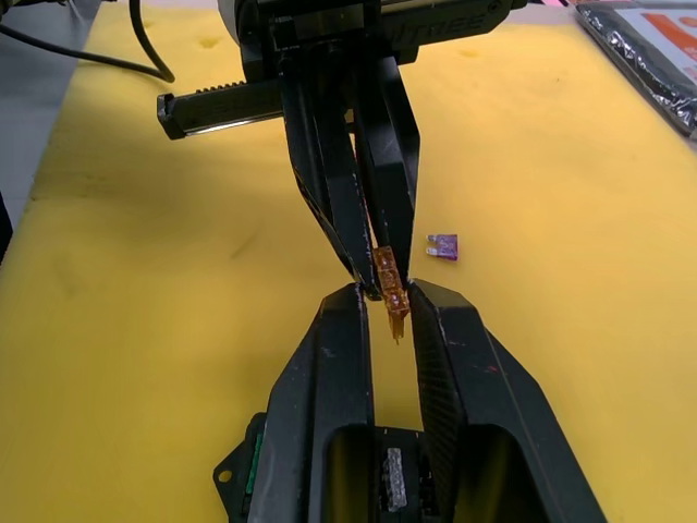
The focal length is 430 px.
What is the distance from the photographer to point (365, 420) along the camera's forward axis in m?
0.060

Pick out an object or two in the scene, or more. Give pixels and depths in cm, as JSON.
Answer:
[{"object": "purple fuse", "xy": [442, 250], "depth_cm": 25.1}]

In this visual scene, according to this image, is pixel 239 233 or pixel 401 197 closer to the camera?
pixel 401 197

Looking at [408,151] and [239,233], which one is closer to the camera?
[408,151]

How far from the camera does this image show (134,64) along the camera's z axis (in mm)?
312

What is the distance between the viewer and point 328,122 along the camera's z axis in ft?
0.392

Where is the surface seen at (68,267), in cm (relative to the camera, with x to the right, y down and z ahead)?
(-14.4, 0.4, 21.1)

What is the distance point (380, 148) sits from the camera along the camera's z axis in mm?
113

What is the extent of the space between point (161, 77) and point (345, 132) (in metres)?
0.261

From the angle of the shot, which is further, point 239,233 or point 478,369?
point 239,233

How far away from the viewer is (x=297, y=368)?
7.0cm

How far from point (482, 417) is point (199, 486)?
0.141 m

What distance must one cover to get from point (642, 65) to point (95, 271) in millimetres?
514

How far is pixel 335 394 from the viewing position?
0.207 feet

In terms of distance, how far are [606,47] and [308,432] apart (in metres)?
0.553

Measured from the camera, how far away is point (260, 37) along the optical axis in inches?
4.81

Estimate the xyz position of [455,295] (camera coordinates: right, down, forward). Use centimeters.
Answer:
(2.1, 0.8, 8.9)

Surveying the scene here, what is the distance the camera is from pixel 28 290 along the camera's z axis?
0.657 feet
